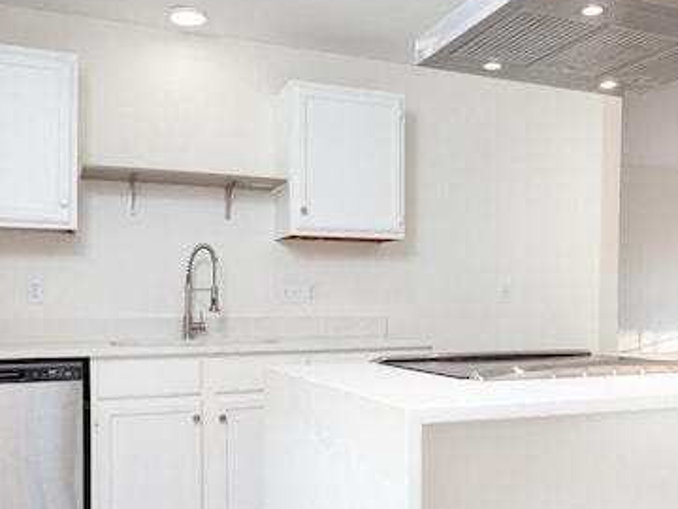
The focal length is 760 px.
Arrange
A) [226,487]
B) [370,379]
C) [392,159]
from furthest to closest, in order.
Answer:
[392,159]
[226,487]
[370,379]

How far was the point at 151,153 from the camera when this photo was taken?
3.64m

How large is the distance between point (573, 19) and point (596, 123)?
274 cm

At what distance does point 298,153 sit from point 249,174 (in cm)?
37

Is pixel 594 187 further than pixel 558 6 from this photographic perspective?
Yes

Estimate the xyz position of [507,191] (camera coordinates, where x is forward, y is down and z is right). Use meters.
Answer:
(4.29, -0.36, 0.96)

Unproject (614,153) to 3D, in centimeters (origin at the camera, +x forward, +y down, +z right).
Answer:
(412, -56, 152)

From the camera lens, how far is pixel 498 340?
4236 millimetres

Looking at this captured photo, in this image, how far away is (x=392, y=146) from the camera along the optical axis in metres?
3.67

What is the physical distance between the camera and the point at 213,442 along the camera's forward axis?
310 centimetres

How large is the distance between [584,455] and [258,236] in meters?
2.55

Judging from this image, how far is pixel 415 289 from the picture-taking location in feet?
13.4

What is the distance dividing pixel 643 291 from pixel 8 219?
21.2ft

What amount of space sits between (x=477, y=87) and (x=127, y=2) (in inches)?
74.1

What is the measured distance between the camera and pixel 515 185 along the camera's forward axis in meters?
4.31

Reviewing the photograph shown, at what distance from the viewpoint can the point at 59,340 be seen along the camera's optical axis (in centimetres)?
341

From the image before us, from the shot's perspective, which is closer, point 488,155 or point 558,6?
point 558,6

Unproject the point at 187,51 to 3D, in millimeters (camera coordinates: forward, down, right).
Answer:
(3720, -942, -702)

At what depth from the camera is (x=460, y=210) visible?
4.19 m

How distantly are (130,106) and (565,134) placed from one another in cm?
239

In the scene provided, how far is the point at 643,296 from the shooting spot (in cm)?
774

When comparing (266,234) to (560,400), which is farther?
(266,234)

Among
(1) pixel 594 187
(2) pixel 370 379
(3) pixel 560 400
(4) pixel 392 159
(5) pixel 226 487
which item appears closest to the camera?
(3) pixel 560 400
